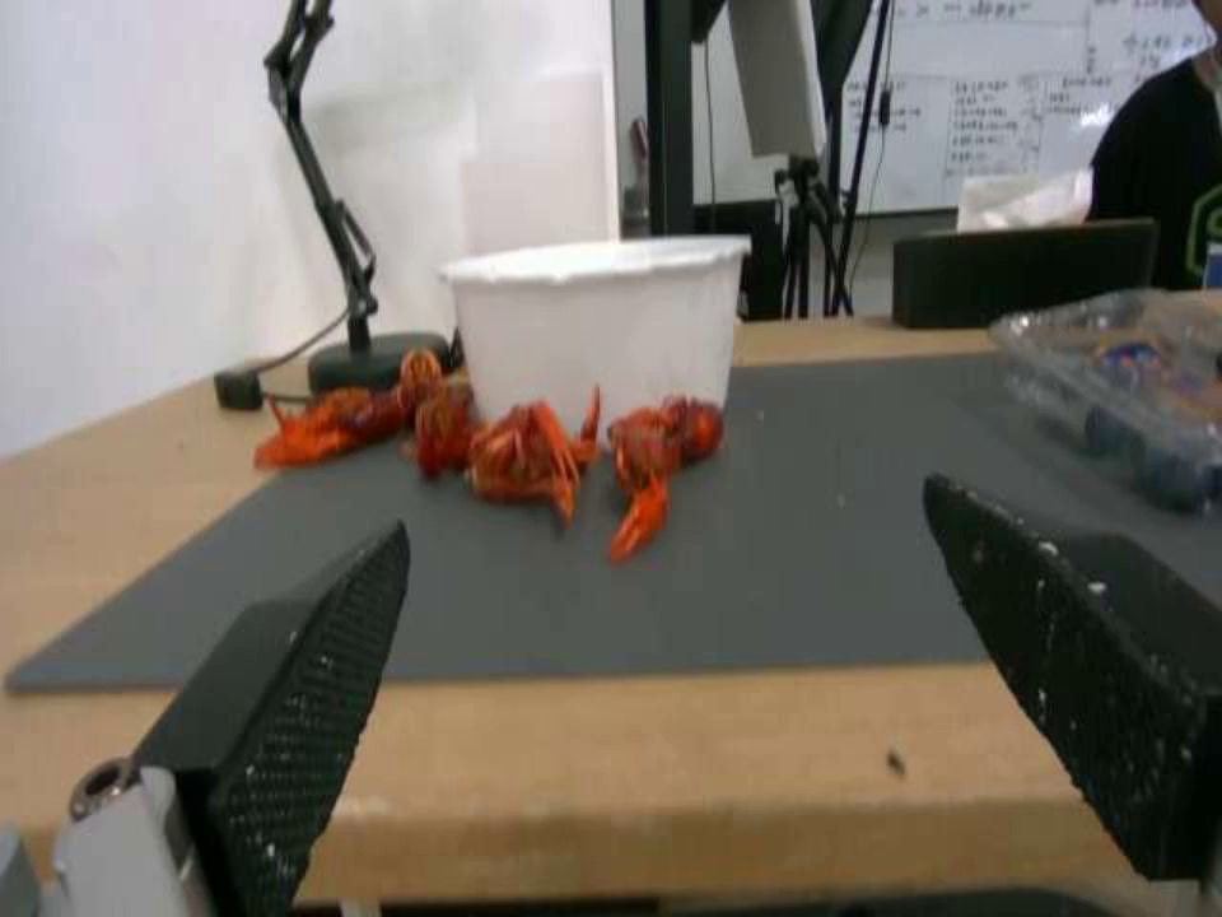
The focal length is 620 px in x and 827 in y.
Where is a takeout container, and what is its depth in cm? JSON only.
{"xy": [630, 320], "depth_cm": 36.2}
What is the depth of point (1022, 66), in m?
2.348
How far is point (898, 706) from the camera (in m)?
0.190
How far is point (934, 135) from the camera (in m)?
2.419
